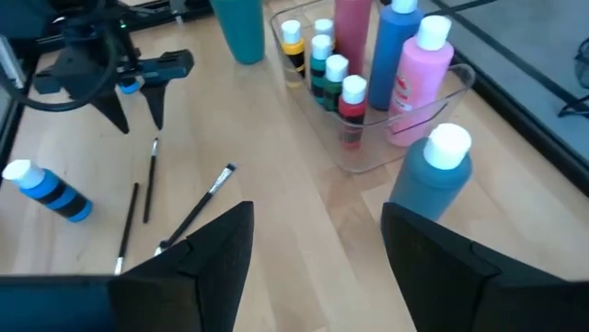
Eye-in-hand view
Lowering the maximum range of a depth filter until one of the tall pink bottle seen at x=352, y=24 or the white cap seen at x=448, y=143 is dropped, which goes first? the tall pink bottle
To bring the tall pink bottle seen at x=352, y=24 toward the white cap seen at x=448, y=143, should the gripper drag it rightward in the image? yes
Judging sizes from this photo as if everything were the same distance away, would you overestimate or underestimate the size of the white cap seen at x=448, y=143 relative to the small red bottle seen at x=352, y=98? overestimate
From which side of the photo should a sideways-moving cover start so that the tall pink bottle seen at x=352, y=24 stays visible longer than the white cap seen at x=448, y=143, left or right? right
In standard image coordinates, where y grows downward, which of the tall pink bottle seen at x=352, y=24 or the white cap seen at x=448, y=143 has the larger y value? the white cap
